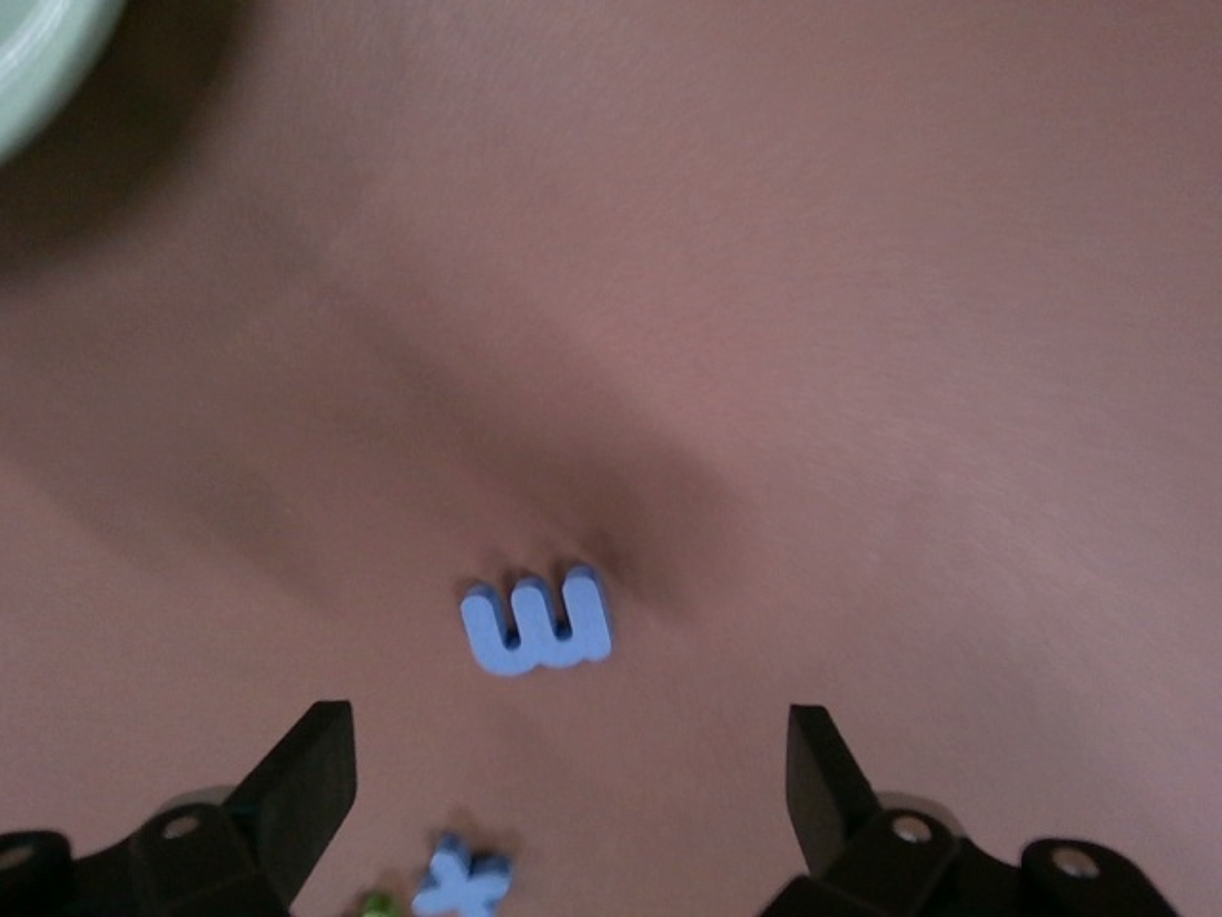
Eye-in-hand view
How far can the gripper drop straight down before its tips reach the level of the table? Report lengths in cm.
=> The drop is 3.8 centimeters.
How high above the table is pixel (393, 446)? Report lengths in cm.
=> Its height is 0.0 centimeters.
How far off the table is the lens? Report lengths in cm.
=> The camera is at 18.0 centimeters.
